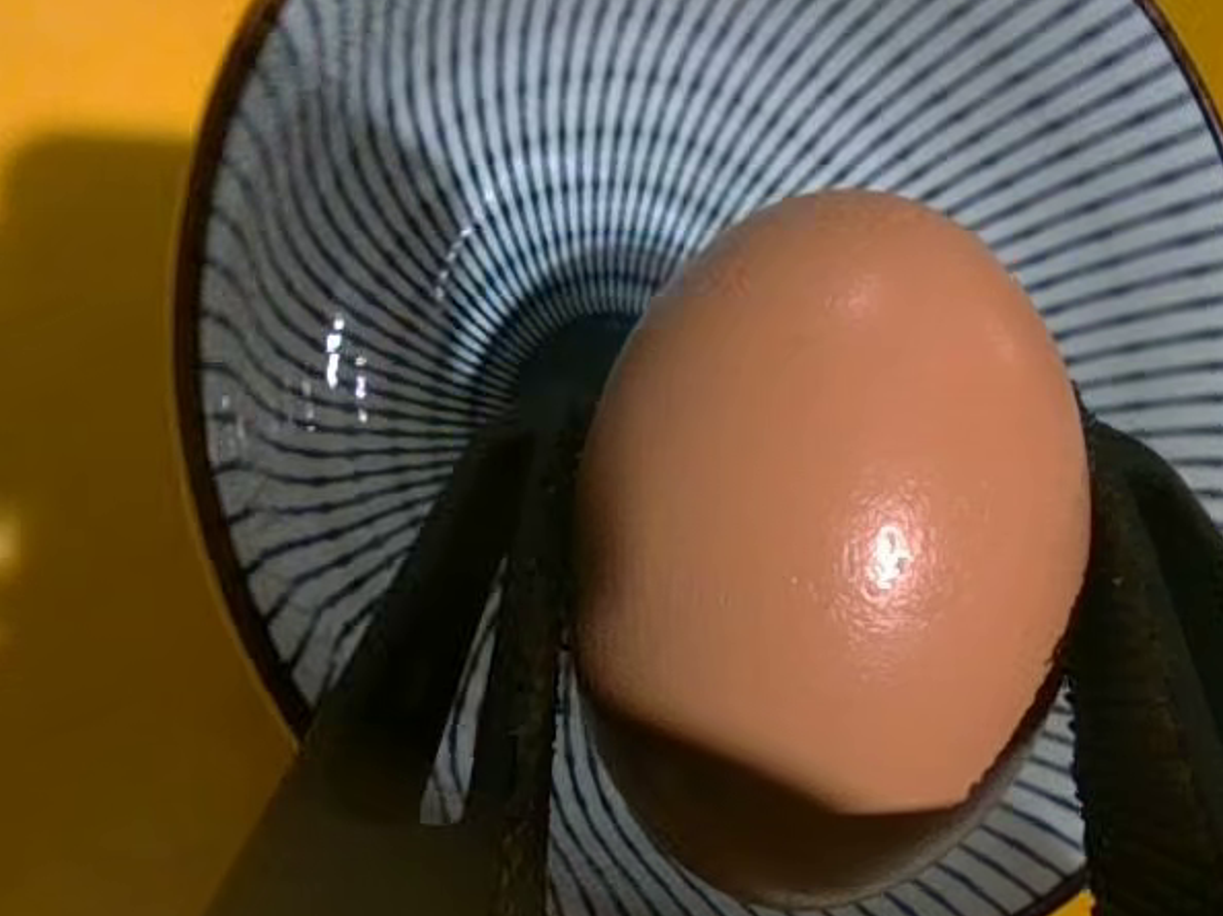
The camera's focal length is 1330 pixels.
Question: Wider than 1.7 cm? I mean the brown egg.
Answer: Yes.

Question: Estimate how far from the lens the brown egg is. (Unit: centimetres) A rough figure will do. Number only.
Answer: 10

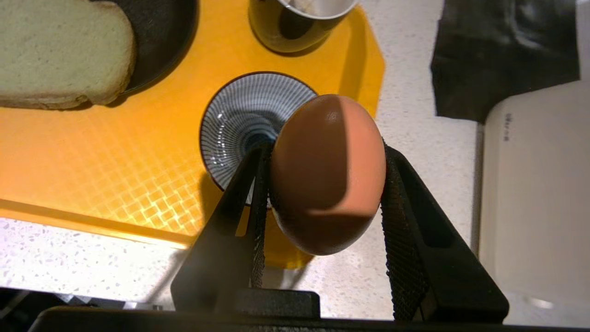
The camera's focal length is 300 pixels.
Question: Wider than 6 cm? I mean the small smooth light-brown egg.
Answer: No.

Question: Estimate how far from the lens the small smooth light-brown egg is. (Unit: centimetres) A rough figure will do. Number only.
Answer: 10

